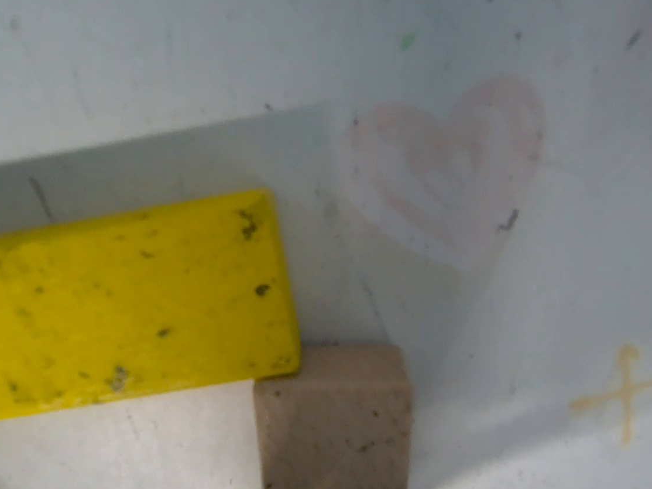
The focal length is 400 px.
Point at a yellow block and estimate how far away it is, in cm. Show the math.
Pixel: (136, 303)
Opposite edges: (8, 235), (38, 412)
Size in the image = √((38 - 8)² + (412 - 235)²) = 180 px
Physical size ≈ 3.1 cm
Depth = focal length × physical size / size in the image = 400 × 3.1 / 180 = 6.9 cm
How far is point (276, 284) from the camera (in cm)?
6.6
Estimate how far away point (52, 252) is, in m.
0.063
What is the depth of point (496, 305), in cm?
8.4
